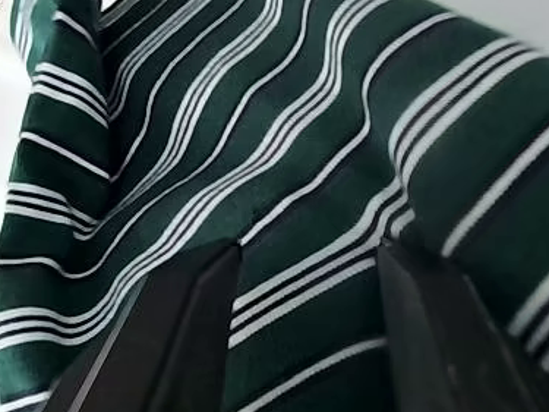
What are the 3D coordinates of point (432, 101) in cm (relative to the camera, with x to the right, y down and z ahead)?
(3.7, -2.4, 10.3)

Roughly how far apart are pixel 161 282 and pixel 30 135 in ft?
0.417

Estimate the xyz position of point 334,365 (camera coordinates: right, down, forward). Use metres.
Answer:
(0.013, 0.034, 0.093)

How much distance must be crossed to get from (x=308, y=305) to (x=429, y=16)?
79 millimetres

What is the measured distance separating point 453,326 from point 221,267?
4.0 cm

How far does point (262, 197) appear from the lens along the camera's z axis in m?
0.126

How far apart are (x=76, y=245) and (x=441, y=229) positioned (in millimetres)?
131

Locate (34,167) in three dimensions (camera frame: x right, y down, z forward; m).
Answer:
(-0.088, -0.014, 0.167)

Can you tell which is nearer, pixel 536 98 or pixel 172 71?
pixel 536 98

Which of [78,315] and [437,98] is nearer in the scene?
[437,98]

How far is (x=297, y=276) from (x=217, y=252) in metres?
0.033

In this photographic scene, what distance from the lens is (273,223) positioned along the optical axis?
120 millimetres

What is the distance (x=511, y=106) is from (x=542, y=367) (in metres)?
0.053

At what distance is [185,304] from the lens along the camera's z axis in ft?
0.224

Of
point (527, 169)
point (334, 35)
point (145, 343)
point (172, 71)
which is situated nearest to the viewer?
point (145, 343)

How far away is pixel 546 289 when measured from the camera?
0.079 meters

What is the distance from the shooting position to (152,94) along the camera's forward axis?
0.599 ft

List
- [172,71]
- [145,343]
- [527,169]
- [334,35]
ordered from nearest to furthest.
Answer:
[145,343], [527,169], [334,35], [172,71]

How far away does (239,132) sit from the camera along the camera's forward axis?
0.145m

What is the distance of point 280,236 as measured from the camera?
117mm

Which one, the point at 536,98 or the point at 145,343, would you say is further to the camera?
the point at 536,98

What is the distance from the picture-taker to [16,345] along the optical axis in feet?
0.472

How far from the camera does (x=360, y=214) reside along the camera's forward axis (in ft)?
0.354
